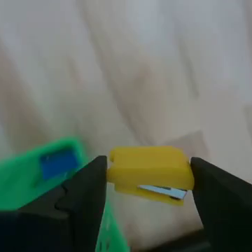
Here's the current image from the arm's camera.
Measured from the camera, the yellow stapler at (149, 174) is 9.0 cm away.
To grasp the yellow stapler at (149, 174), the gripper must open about 2.3 cm.
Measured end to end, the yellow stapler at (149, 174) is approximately 3.5 cm.
